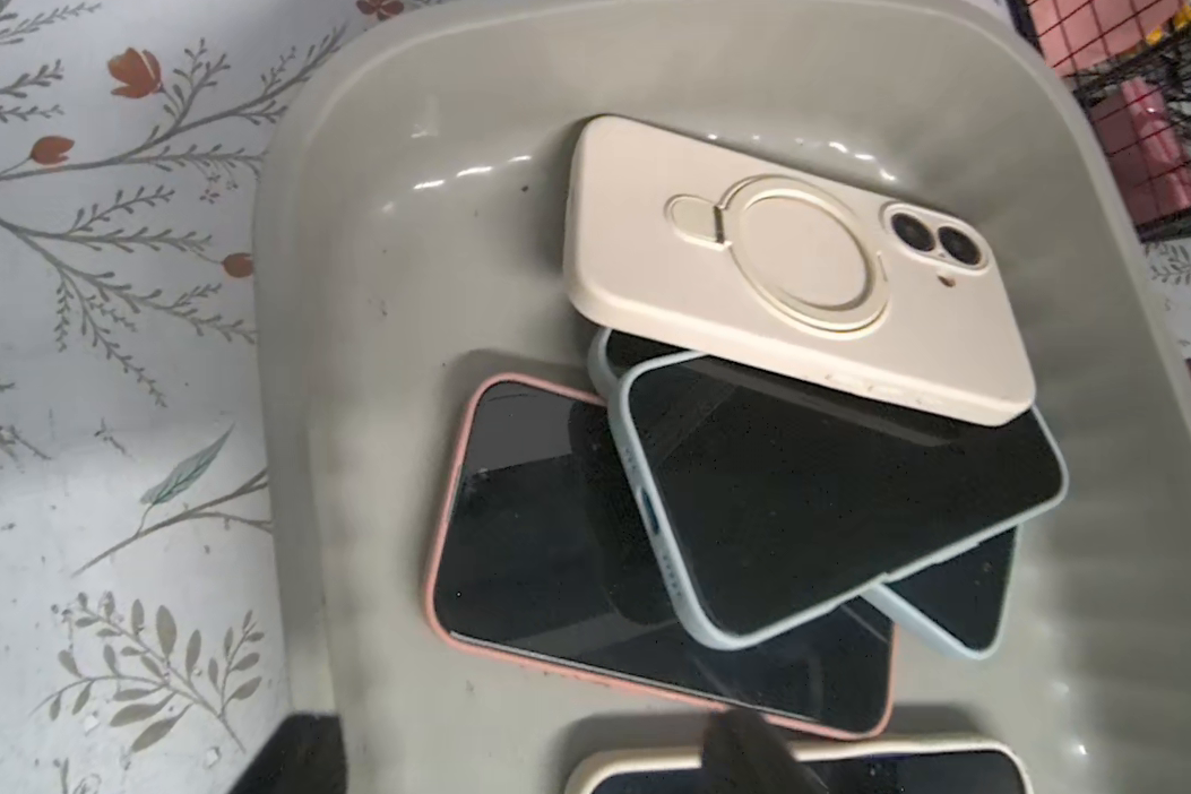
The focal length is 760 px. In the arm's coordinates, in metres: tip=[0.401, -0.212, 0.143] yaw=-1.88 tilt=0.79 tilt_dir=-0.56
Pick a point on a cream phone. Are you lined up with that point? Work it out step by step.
Cream phone: pixel (796, 272)
Spot straight below the gripper: (405, 650)
Error right in the image ≈ 0.114 m
Error up in the image ≈ 0.101 m
Image right, in the arm's axes = (cos(yaw), sin(yaw)) = (cos(-1.88), sin(-1.88)) = (-0.304, -0.953)
Image up, in the arm's axes = (-sin(yaw), cos(yaw)) = (0.953, -0.304)
Move = error right * image right + error up * image up = 0.114 * (-0.304, -0.953) + 0.101 * (0.953, -0.304) = (0.062, -0.139) m
Target = tip + move = (0.401, -0.212) + (0.062, -0.139) = (0.463, -0.351) m
Distance to move = sqrt(0.062^2 + (-0.139)^2) = 0.152 m
Lined up (within 0.02 m)? 0.152 >= 0.02, so no
